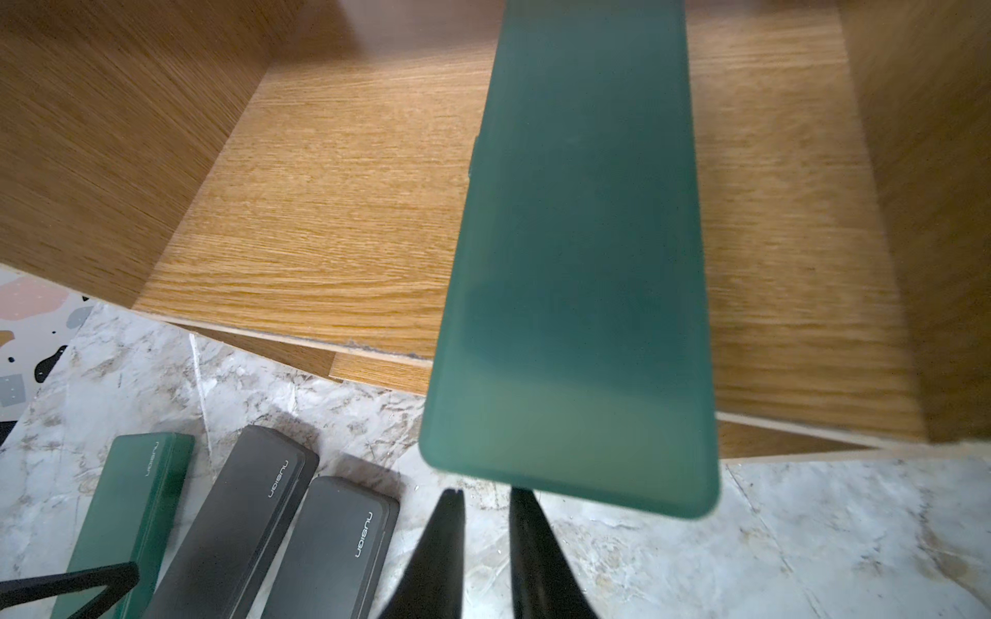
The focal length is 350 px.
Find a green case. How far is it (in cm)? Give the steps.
Location: (125, 532)
Opposite edges: (88, 509), (169, 534)
Size in pixels = √((169 − 88)² + (534 − 509)²) = 85 px
Physical size ≈ 7.7 cm
Distance from the camera = focal length × physical size / size in pixels = 350 × 7.7 / 85 = 31.7 cm
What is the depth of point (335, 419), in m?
0.315
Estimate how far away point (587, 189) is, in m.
0.102
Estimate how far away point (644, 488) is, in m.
0.072
